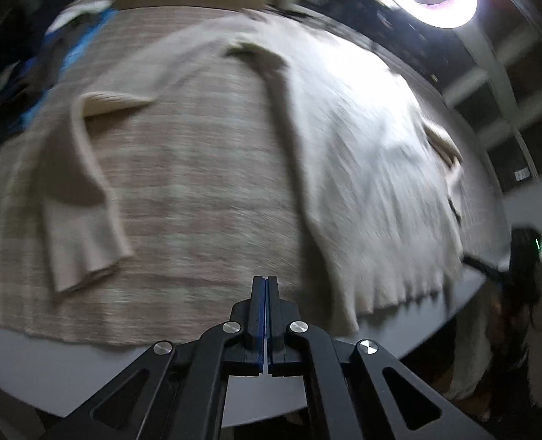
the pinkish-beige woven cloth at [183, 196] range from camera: 15.4 centimeters
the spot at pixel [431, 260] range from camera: 24.5 centimeters
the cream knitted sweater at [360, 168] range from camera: 23.1 centimeters
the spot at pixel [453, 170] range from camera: 36.4 centimeters
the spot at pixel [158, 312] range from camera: 12.4 centimeters
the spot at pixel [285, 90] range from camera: 21.3 centimeters
